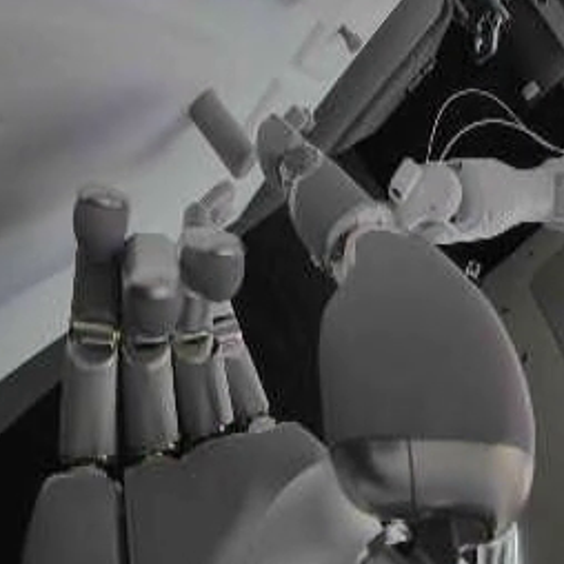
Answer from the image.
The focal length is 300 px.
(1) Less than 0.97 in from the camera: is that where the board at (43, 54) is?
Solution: no
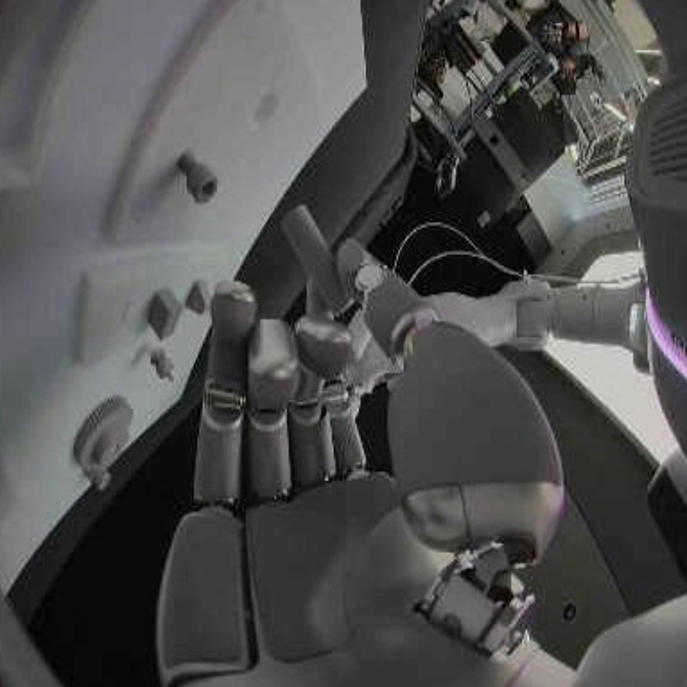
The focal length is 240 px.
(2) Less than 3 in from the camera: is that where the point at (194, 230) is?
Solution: no
